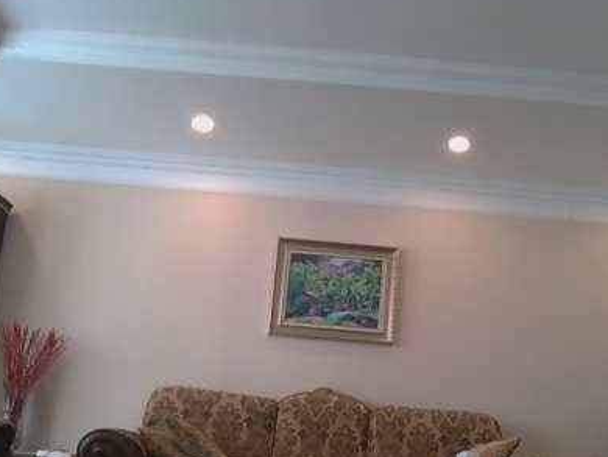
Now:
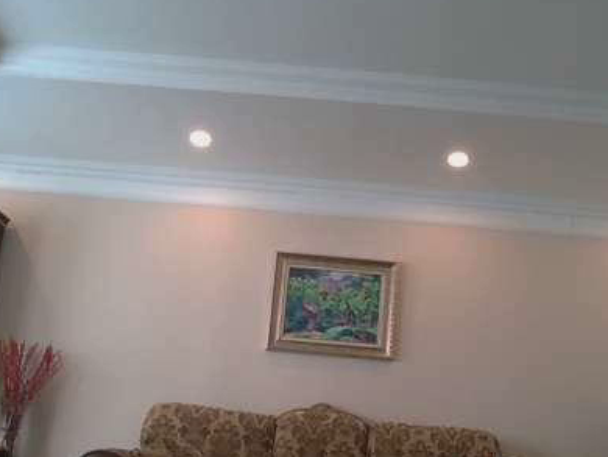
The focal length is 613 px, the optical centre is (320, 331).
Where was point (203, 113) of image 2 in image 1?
[206, 97]
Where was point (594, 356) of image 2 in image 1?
[594, 341]
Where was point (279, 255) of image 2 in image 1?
[281, 240]
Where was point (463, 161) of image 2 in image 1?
[464, 146]
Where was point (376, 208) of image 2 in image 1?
[377, 194]
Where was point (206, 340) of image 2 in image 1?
[208, 325]
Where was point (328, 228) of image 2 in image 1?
[329, 214]
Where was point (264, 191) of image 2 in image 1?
[265, 177]
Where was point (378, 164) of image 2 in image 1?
[379, 150]
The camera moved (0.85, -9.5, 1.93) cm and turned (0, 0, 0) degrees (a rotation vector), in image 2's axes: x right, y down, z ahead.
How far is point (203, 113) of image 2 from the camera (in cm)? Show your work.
Match in image 1: (206, 97)
Lens distortion: small
With the camera's turn undone = (206, 97) rotated by (0, 0, 0) degrees = (206, 97)
Disparity in y = 97 - 113 = -16 px
Pixels from centre = 97 - 331 = -234 px
Depth = (focal length * move down - pixels from centre * move ahead) / disparity = (613 * (-9.5) - (-234) * 1.93) / (-16) = (-5823.5 - (-451.62)) / (-16) = -5371.88 / (-16) = 335.7 cm
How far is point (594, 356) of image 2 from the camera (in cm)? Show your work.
Match in image 1: (594, 341)
Lens distortion: small
With the camera's turn undone = (594, 341) rotated by (0, 0, 0) degrees = (594, 341)
Disparity in y = 341 - 356 = -15 px
Pixels from centre = 341 - 331 = 10 px
Depth = (focal length * move down - pixels from centre * move ahead) / disparity = (613 * (-9.5) - 10 * 1.93) / (-15) = (-5823.5 - 19.3) / (-15) = -5842.8 / (-15) = 389.5 cm
